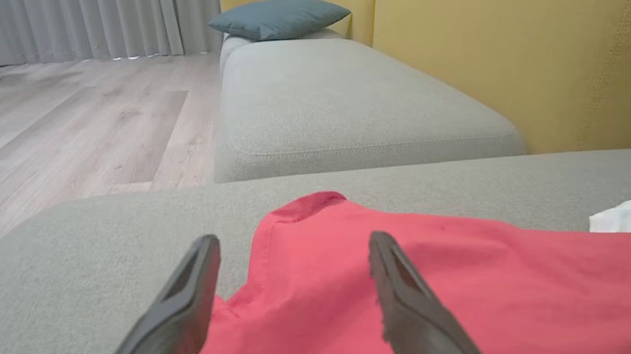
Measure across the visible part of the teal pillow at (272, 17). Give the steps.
Actual size ~ 64.9 cm
Edges: (210, 22), (349, 13)
Size in the image = sqrt((349 - 210)**2 + (22 - 13)**2) = 139 px
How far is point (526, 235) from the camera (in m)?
0.272
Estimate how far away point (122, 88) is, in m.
2.471
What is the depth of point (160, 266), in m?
0.314
